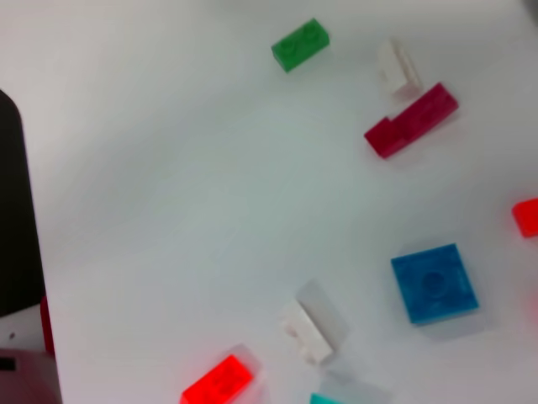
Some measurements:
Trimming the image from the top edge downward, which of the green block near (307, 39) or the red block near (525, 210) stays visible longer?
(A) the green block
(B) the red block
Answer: B
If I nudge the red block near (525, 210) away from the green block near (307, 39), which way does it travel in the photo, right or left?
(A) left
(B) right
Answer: B
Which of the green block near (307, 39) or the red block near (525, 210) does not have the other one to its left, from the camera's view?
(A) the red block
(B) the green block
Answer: B
